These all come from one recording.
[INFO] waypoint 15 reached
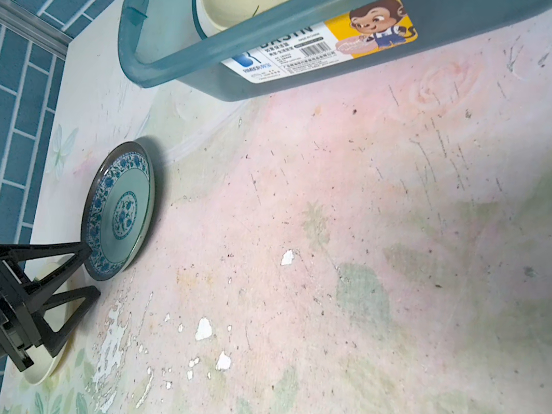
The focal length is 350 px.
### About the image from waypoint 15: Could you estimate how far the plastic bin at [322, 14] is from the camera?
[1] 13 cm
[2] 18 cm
[2]

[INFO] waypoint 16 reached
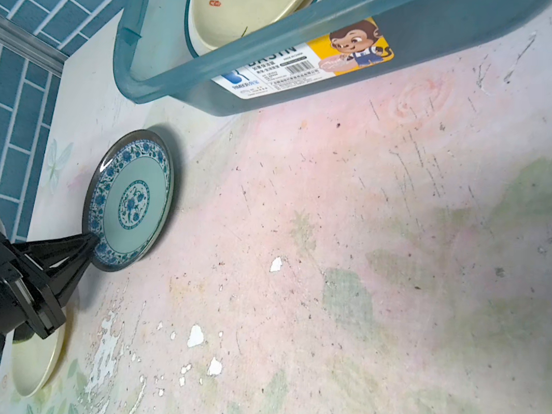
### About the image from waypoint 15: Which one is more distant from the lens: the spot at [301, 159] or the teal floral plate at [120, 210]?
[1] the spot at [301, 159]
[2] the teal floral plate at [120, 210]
[2]

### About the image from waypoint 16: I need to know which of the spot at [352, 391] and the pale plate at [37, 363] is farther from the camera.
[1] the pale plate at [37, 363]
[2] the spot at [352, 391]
[1]

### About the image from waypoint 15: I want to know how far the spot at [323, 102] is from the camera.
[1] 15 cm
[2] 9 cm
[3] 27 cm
[3]

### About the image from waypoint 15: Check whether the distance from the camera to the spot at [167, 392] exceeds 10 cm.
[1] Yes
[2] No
[1]

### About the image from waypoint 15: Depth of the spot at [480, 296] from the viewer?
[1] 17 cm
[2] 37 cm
[1]

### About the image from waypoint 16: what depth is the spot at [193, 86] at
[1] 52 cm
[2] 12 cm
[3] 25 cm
[3]

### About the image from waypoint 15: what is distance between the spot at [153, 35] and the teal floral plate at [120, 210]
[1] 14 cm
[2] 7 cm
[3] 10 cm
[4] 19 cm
[4]

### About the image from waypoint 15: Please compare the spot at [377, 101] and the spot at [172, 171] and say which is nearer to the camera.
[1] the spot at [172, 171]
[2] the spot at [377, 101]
[2]

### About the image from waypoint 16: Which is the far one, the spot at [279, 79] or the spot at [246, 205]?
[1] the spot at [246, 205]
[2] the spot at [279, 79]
[1]

